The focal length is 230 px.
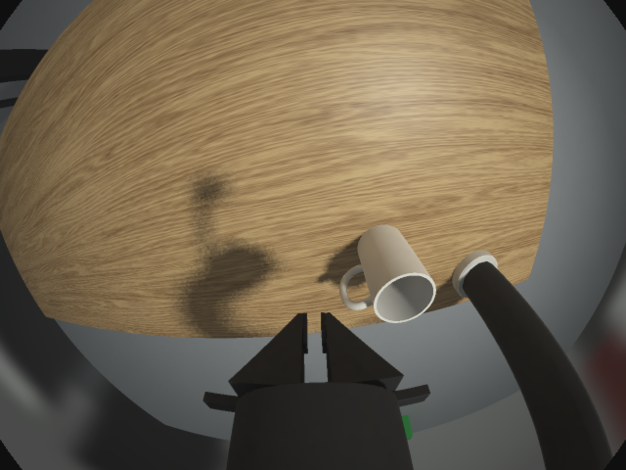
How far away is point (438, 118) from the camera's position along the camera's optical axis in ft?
0.781

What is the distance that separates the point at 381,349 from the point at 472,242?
148.3cm

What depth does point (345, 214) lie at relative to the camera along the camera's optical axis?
0.299m

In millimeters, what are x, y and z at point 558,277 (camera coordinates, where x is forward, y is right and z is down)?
(1275, 2315, 400)

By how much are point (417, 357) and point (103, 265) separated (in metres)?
2.038

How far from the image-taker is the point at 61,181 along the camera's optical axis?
267mm

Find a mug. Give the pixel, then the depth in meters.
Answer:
(385, 267), 0.225 meters

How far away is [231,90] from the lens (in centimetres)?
22.9

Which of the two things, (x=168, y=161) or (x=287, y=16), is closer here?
(x=287, y=16)

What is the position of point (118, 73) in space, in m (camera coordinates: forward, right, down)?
(0.199, -0.290, -0.241)

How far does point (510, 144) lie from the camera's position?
9.49 inches

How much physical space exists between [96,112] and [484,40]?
596 millimetres

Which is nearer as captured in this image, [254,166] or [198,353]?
[254,166]

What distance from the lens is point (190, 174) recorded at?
0.276 meters

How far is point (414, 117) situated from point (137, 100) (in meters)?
0.375

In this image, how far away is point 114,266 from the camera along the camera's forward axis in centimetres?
35.1

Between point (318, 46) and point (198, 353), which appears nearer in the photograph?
point (318, 46)

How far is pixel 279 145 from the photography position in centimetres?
26.1
